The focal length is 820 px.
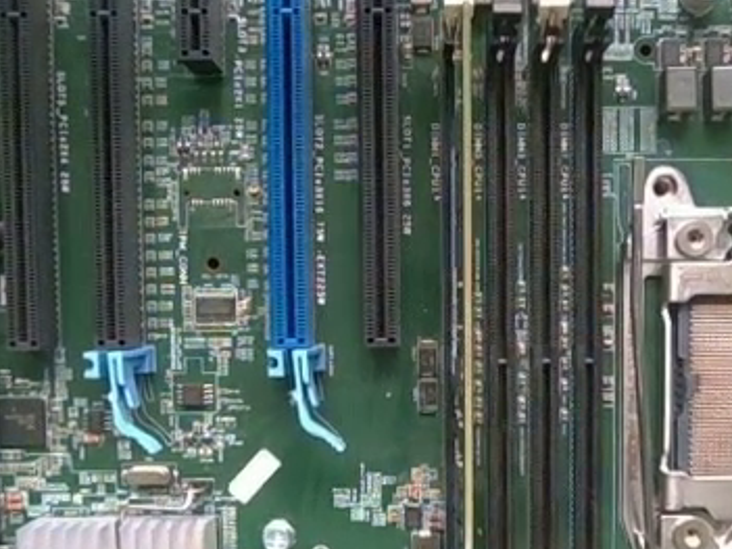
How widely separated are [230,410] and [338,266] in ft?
0.143

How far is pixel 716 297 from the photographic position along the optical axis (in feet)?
0.620

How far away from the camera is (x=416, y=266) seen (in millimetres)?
197

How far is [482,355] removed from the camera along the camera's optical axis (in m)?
0.193

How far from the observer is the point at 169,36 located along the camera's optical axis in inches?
8.02

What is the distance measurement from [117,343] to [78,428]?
0.086 feet

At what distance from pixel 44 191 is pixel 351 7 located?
3.31 inches

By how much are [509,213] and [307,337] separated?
0.055m

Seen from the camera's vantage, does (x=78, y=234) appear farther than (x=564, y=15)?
Yes

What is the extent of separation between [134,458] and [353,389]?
2.20 inches

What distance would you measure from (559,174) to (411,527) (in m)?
0.091

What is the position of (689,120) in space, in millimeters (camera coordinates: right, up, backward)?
(77, 37, -194)

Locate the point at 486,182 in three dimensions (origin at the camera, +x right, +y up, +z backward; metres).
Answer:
(0.029, 0.021, -0.195)

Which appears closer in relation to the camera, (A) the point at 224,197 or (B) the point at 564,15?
(B) the point at 564,15

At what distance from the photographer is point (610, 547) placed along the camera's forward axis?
0.190m

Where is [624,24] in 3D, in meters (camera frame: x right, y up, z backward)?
(0.062, 0.059, -0.196)

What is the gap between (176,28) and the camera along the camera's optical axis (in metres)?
0.198

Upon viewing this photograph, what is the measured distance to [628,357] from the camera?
7.51 inches

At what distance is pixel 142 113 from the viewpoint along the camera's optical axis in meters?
0.204

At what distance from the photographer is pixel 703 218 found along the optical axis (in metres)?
0.187
